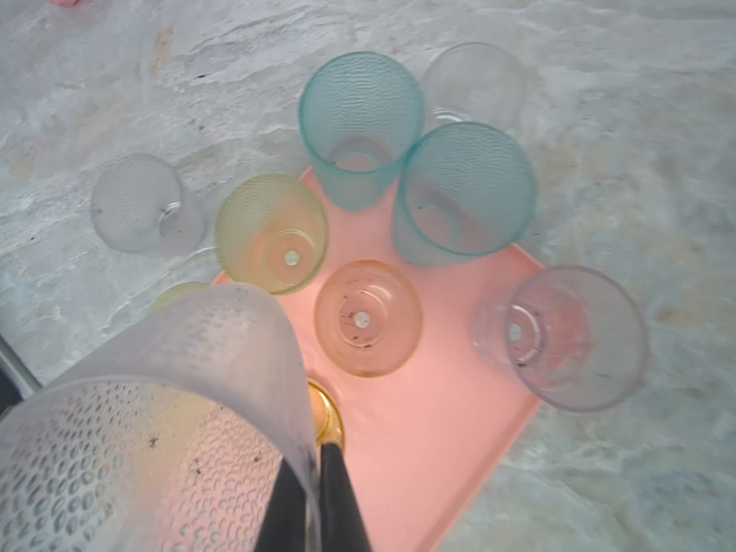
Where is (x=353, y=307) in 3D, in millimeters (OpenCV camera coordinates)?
(-16, 26, 325)

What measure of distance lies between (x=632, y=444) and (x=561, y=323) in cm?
11.0

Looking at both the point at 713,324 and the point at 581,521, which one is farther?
the point at 713,324

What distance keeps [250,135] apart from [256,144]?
1.1 cm

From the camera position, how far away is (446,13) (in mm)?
373

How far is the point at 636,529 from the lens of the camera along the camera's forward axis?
0.330 metres

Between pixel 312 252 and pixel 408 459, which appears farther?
pixel 408 459

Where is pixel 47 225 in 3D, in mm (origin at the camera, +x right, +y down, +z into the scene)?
(-323, -48, 317)

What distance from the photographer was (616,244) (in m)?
0.357

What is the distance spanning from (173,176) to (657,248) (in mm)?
412

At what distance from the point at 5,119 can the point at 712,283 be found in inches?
27.37

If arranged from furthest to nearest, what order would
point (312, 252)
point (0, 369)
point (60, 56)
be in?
point (60, 56) → point (0, 369) → point (312, 252)

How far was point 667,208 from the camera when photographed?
1.195 feet

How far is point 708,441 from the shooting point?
343 millimetres

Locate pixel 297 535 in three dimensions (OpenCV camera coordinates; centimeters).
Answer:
(-1.3, 4.3, 6.6)

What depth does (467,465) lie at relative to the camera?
0.320m

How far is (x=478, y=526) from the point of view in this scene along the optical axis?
1.049ft

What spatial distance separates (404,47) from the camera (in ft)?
1.201

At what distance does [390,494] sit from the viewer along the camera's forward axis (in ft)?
1.028

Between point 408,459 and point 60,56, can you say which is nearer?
point 408,459

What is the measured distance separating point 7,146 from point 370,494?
48.3 cm

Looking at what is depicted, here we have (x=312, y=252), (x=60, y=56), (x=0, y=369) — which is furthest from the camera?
(x=60, y=56)

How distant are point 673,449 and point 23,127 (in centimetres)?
66.6
